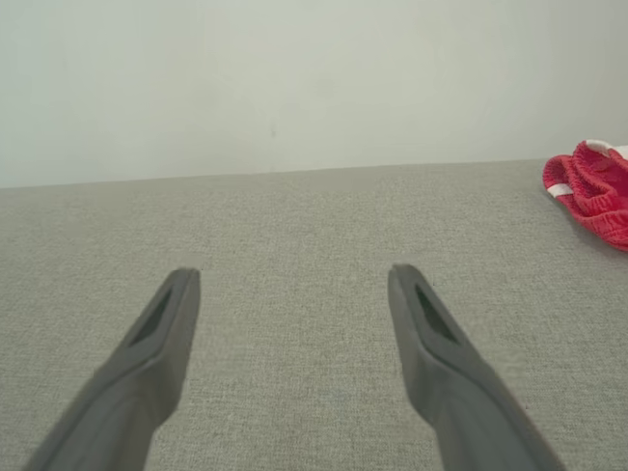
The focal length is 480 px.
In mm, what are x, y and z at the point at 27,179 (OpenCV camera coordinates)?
(-440, -87, 722)

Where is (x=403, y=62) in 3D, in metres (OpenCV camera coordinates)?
(0.110, -0.213, 0.593)

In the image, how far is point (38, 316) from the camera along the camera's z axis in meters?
0.307

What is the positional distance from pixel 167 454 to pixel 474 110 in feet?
1.793

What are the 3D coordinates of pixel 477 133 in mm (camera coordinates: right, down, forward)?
(213, -133, 623)

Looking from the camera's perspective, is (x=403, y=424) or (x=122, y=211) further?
(x=122, y=211)

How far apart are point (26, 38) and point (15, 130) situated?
136 mm

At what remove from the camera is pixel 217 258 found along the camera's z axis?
0.345 metres

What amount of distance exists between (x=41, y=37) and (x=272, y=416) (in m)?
0.625

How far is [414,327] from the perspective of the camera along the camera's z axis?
9.2 centimetres

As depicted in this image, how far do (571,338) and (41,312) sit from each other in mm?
328

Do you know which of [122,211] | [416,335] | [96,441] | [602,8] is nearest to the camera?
[96,441]

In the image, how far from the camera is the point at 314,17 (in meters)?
0.581

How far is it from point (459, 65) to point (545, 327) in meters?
0.420

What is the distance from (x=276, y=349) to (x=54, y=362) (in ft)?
0.436

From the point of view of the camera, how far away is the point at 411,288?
10.2 cm

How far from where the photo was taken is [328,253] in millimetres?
339

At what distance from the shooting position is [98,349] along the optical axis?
275mm

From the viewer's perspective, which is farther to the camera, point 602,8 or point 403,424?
point 602,8

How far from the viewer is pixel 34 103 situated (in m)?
0.667

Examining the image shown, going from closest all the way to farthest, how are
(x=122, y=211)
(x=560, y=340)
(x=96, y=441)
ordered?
(x=96, y=441), (x=560, y=340), (x=122, y=211)

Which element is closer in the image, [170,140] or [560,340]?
[560,340]

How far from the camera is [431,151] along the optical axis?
2.099 ft
